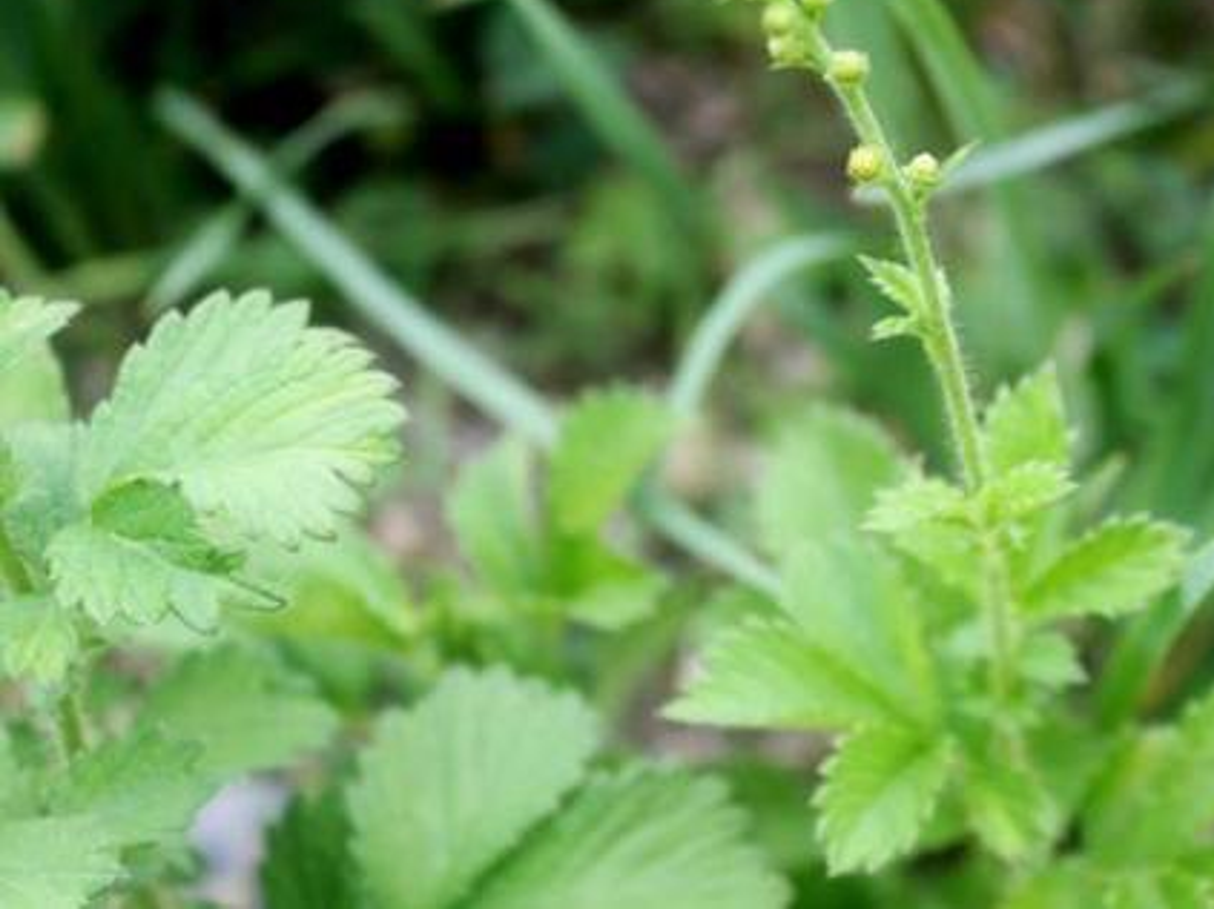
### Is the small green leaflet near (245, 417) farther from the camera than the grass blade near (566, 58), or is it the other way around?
the grass blade

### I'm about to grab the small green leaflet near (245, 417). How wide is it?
about 2.8 cm

